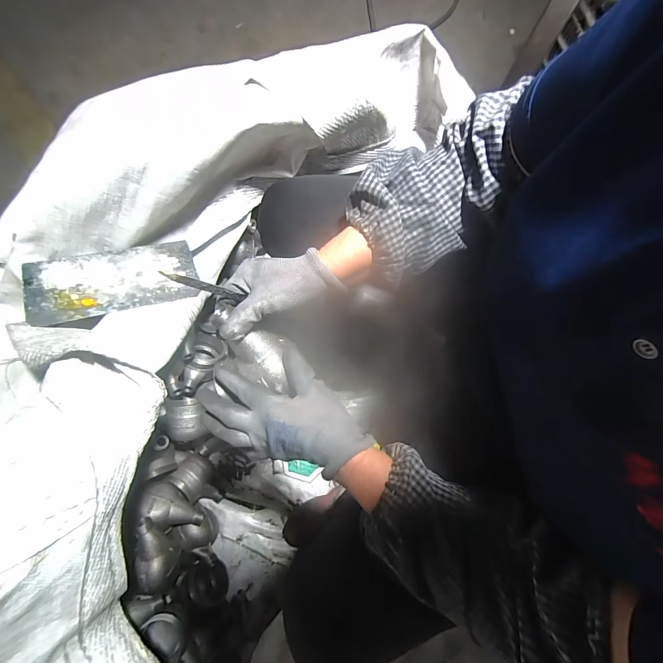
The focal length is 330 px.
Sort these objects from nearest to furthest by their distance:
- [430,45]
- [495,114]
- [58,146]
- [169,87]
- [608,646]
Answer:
[608,646], [495,114], [430,45], [58,146], [169,87]

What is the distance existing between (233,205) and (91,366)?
341 millimetres

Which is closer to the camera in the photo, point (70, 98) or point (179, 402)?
point (179, 402)

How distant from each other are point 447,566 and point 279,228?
371 millimetres

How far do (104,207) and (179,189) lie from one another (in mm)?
111

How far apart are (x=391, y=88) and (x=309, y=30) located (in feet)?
2.590

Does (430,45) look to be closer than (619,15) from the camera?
No

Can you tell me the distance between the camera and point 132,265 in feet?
1.740

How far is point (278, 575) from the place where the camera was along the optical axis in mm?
627

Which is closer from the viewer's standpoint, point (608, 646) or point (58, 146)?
point (608, 646)

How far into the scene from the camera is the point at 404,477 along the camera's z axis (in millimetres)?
270

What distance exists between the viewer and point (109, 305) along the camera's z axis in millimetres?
493

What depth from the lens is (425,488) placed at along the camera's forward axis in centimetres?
27.3

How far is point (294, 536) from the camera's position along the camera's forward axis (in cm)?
65.2

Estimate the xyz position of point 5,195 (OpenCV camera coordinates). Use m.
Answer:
(-0.965, -0.401, 0.976)

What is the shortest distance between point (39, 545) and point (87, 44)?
1.323 m

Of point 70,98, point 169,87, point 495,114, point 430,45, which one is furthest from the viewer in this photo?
point 70,98

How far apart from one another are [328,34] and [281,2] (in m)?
0.168

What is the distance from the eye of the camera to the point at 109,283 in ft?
1.662

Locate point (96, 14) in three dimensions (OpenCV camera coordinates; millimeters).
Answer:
(-695, -937, 974)

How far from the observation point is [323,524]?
672mm

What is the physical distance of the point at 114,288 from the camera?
0.505 metres

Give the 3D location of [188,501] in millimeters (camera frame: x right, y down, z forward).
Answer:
(-261, 312, 604)
